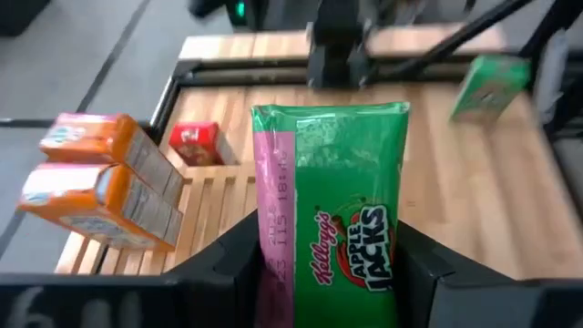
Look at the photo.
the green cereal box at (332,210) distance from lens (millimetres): 66
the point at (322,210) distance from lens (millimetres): 67
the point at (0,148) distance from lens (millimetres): 1874
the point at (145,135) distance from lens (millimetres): 279
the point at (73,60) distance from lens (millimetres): 2256
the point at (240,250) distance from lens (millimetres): 68
